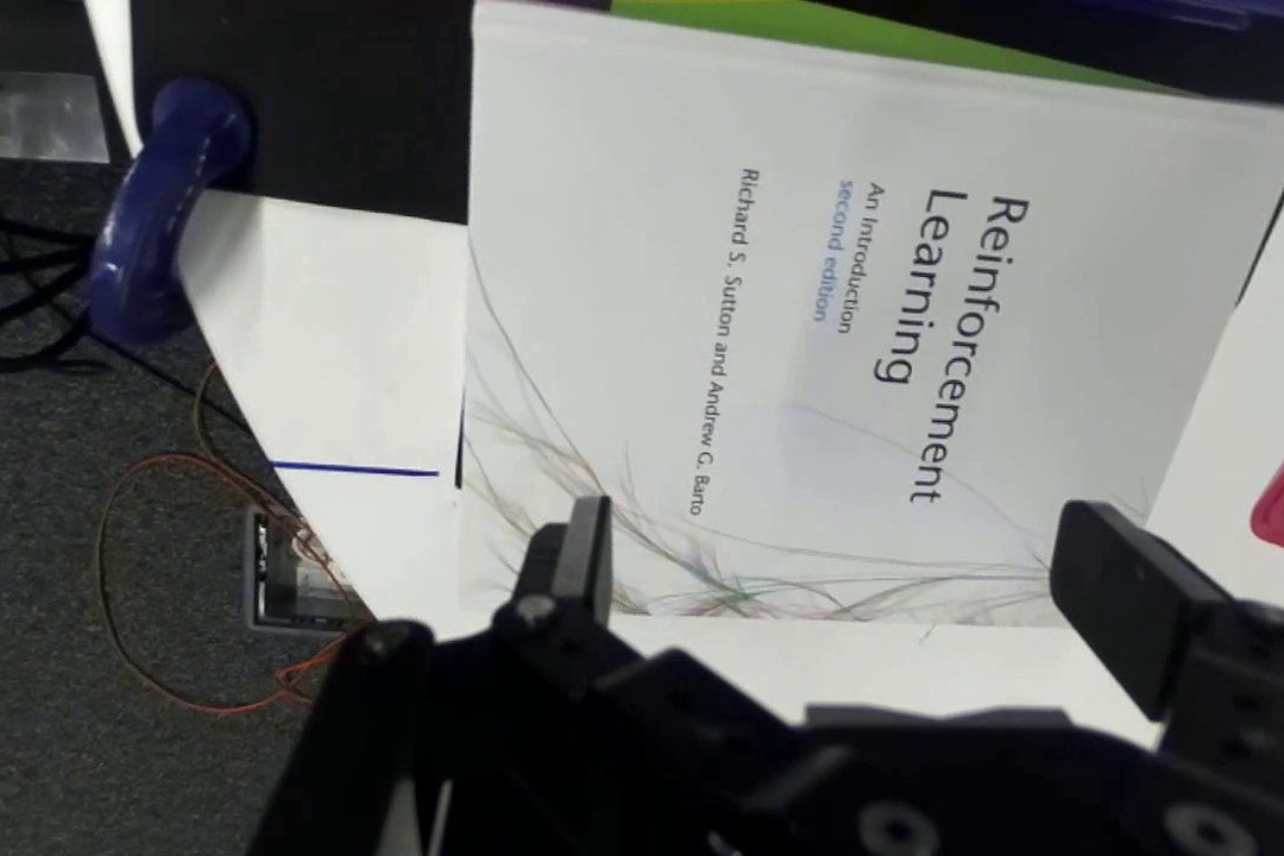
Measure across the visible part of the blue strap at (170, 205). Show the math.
Real size ≈ 9.6 cm
Edges: (120, 345), (215, 82)
Size in pixels = √((215 − 120)² + (345 − 82)²) = 280 px
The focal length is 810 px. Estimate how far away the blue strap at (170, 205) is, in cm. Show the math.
Distance from the camera = focal length × real size ÷ size in pixels = 810 × 9.6 ÷ 280 = 27.8 cm
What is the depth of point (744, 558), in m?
0.274
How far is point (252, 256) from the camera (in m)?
0.296
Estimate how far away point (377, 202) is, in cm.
29.1
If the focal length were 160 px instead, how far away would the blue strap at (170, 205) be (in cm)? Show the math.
Distance from the camera = focal length × real size ÷ size in pixels = 160 × 9.6 ÷ 280 = 5.5 cm
